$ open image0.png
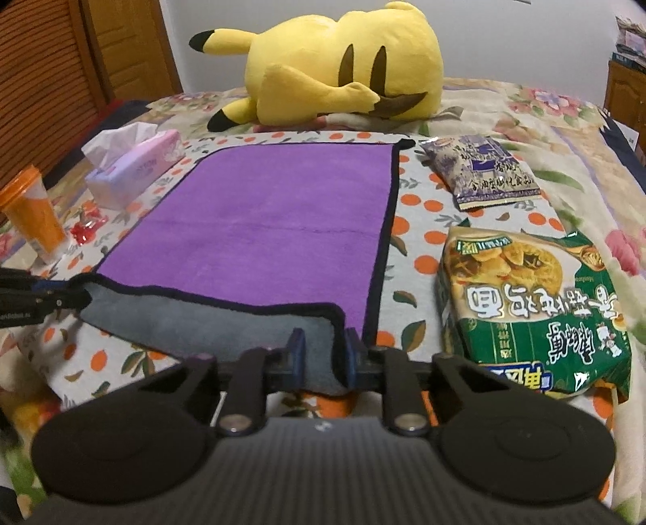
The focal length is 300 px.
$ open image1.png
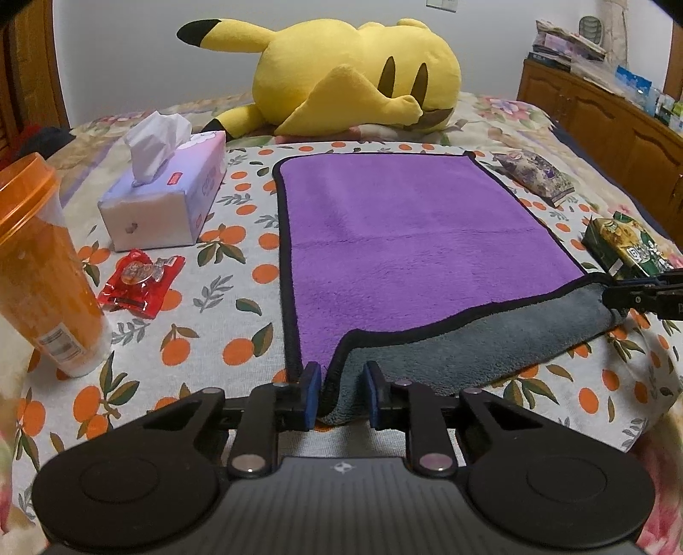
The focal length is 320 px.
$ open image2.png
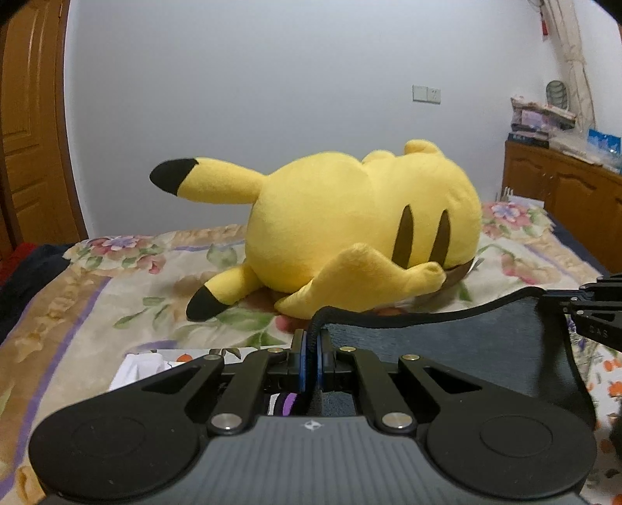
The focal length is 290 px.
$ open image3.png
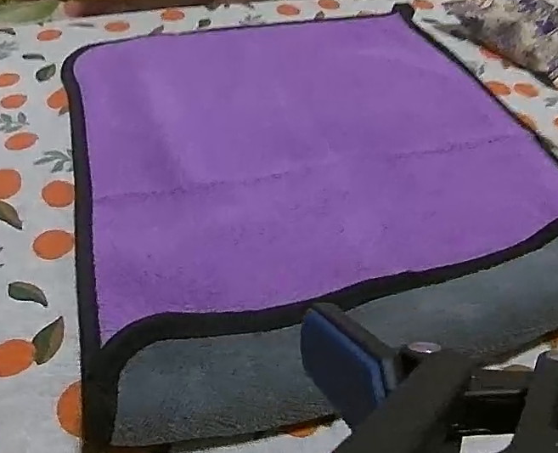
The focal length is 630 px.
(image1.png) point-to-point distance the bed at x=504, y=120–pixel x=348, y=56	57 cm
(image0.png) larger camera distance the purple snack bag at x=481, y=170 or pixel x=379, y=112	pixel x=379, y=112
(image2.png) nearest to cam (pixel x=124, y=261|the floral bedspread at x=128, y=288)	the floral bedspread at x=128, y=288
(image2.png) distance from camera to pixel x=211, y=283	43 cm
